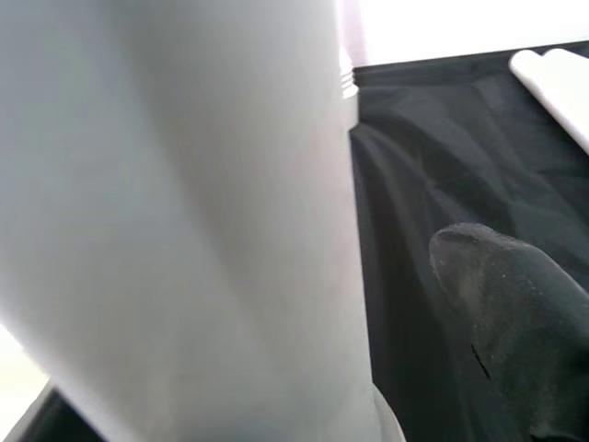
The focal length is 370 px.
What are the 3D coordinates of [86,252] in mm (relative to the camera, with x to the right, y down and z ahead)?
(-27, 5, 49)

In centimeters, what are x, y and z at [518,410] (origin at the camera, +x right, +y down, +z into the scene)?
(3.8, 3.3, 6.3)

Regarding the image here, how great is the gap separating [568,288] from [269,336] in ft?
0.166

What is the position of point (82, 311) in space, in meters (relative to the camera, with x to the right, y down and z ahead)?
(-0.028, 0.013, 0.049)

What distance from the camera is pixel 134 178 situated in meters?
0.043

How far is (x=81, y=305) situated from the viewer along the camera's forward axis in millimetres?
49

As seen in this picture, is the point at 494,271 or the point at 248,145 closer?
the point at 248,145

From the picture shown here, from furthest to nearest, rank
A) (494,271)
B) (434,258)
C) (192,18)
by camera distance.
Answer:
(434,258), (494,271), (192,18)

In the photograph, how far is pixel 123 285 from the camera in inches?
1.66

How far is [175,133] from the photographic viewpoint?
4.2 cm

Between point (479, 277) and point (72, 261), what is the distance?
2.74 inches

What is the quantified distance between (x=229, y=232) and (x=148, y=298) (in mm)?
13

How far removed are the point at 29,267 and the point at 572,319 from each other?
0.078 metres

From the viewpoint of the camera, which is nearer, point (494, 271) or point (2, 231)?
point (2, 231)

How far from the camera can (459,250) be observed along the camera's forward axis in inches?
3.12

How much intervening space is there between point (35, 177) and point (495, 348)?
77mm

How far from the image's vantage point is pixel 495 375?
6.7 centimetres

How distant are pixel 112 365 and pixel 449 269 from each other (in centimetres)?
6.7

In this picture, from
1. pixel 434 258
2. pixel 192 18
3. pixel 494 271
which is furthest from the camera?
pixel 434 258

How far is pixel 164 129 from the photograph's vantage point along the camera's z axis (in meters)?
0.042

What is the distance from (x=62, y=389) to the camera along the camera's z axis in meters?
0.054

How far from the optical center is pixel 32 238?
50mm

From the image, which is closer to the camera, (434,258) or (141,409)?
(141,409)
